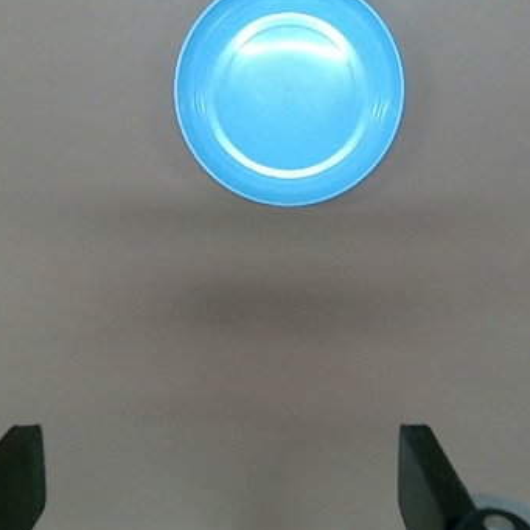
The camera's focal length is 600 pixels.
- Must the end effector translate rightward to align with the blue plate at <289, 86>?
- Yep
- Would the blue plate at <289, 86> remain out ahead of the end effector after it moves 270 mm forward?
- Yep
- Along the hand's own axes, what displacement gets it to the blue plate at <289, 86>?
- Right 35 mm, then up 139 mm, then forward 387 mm
